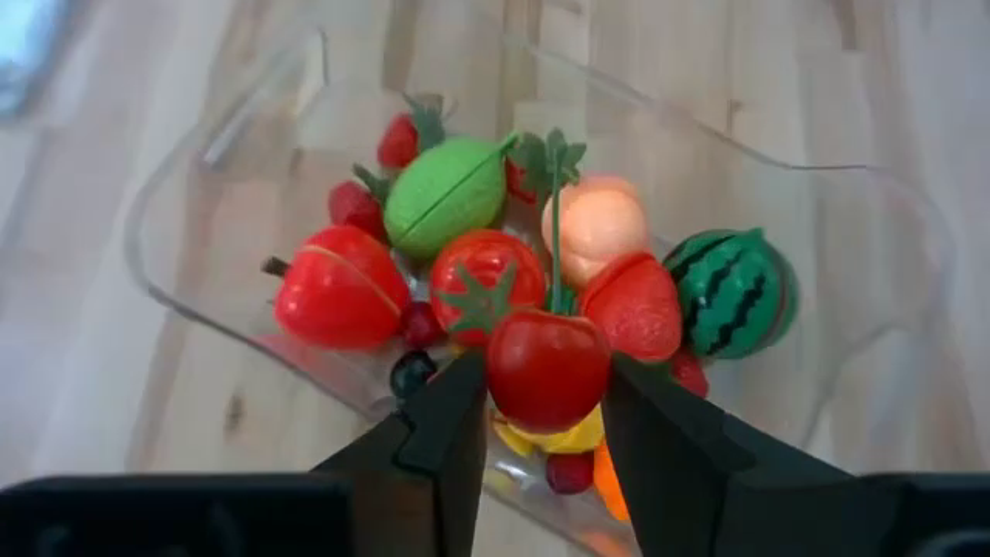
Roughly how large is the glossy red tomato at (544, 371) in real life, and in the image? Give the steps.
Real span ≈ 2.3 cm
Edges: (485, 361), (605, 383)
Span in the image = √((605 − 485)² + (383 − 361)²) = 122 px
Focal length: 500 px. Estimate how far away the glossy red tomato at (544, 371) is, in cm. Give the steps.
Distance = focal length × real span ÷ span in the image = 500 × 2.3 ÷ 122 = 9.4 cm
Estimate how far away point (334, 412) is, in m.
0.25
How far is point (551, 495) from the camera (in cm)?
24.5
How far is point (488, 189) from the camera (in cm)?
24.5
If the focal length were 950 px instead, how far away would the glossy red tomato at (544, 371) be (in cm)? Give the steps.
Distance = focal length × real span ÷ span in the image = 950 × 2.3 ÷ 122 = 17.9 cm
